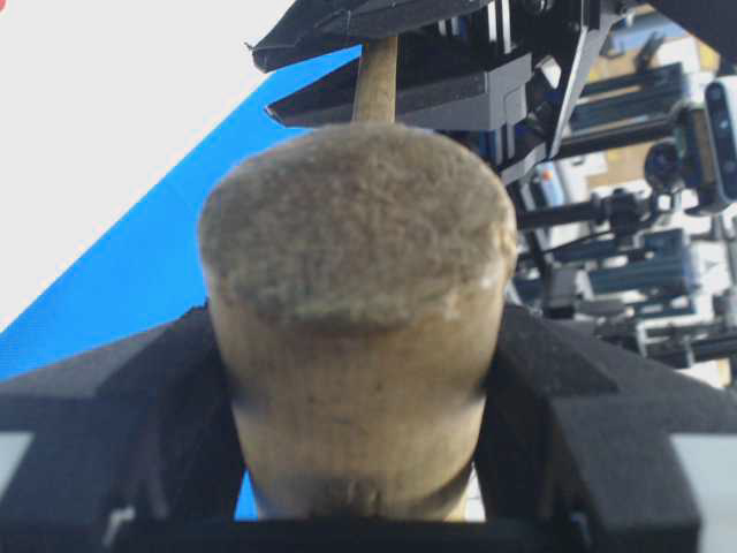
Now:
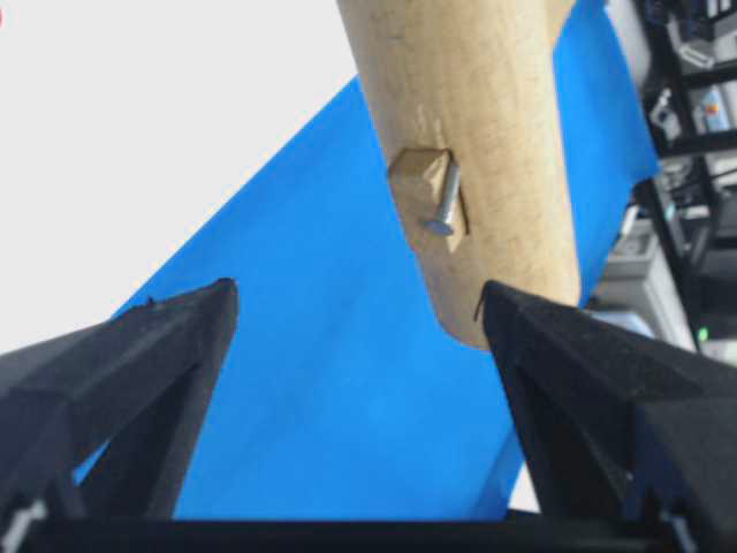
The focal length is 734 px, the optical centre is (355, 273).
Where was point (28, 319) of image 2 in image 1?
out of view
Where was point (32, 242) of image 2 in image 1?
out of view
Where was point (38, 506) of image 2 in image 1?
on the gripper
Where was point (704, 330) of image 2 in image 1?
hidden
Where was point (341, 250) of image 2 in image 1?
hidden
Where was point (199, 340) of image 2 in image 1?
on the gripper
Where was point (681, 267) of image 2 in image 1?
hidden
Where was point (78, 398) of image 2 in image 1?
on the gripper
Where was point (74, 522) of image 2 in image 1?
on the gripper
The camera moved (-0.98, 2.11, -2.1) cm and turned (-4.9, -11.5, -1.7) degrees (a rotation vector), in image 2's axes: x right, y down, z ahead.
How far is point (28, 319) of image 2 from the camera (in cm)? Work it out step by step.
In image 1: out of view, so can't triangulate
Depth ≈ 27.7 cm
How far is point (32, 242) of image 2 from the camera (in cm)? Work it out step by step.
In image 1: out of view, so can't triangulate
Depth ≈ 28.1 cm
